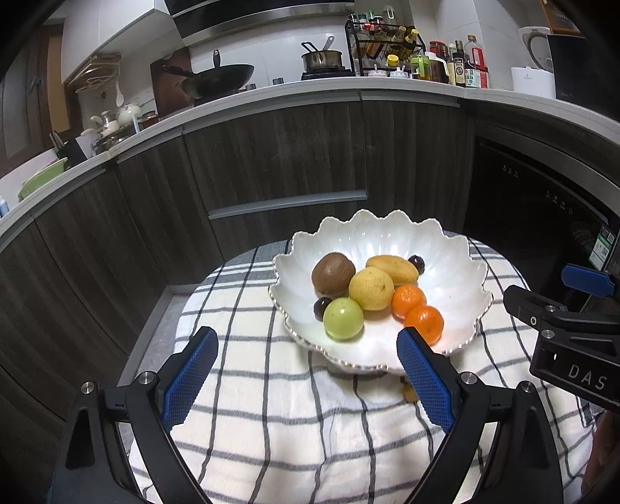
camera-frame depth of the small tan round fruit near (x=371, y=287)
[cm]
26.8

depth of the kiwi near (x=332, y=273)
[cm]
31.1

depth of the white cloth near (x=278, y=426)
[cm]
20.5

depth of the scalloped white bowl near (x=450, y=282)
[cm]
30.1

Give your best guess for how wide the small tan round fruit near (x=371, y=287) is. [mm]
56

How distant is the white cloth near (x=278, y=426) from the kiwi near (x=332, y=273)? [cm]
19.9

